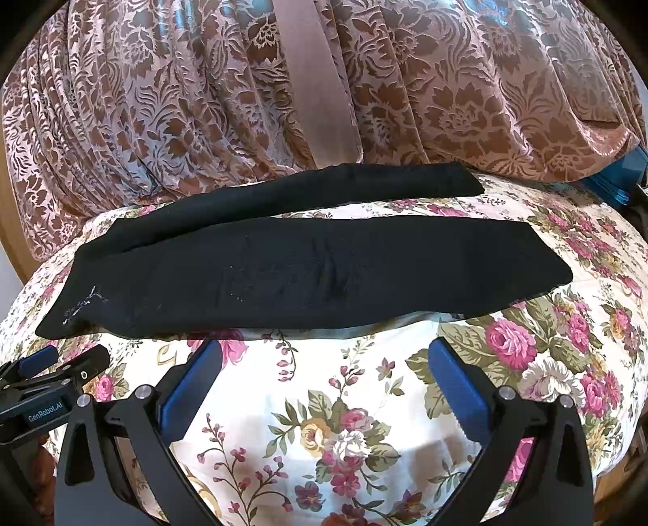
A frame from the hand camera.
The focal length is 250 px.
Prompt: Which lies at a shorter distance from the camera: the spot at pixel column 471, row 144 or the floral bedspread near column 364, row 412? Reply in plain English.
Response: The floral bedspread near column 364, row 412 is nearer.

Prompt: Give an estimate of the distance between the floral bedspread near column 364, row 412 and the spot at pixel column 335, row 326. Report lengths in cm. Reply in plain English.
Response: About 7.2 centimeters.

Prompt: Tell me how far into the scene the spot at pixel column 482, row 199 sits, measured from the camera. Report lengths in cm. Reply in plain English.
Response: I'd estimate 38.1 centimeters.

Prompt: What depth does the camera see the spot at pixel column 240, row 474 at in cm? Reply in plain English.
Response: Its depth is about 10.8 centimeters.

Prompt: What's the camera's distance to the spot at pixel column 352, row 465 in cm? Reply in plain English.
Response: 11.3 centimeters or so.

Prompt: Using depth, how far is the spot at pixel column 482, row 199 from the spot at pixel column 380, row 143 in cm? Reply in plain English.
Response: That's roughly 25.9 centimeters.

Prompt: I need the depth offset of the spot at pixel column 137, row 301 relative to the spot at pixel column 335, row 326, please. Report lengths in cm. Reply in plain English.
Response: The spot at pixel column 137, row 301 is farther by 4.7 centimeters.

